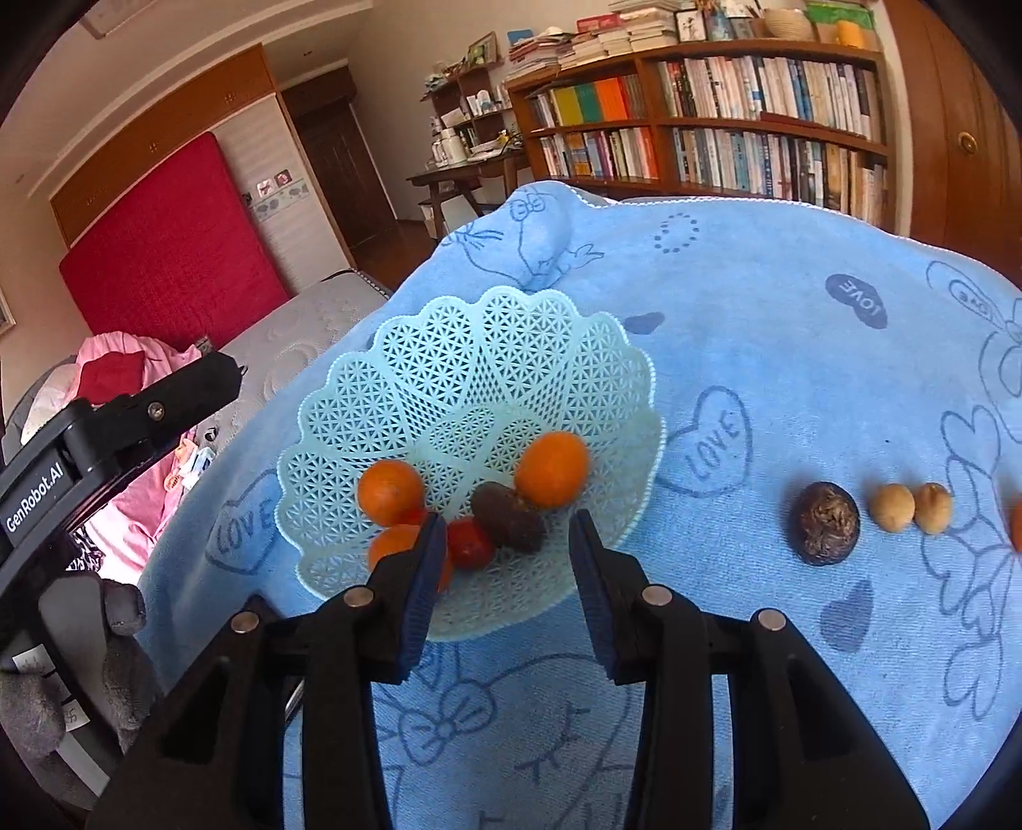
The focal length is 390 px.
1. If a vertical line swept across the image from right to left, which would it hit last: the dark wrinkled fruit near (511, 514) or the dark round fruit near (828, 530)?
the dark wrinkled fruit
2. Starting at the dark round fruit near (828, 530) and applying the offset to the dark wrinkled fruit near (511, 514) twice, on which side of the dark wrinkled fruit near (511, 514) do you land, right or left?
left
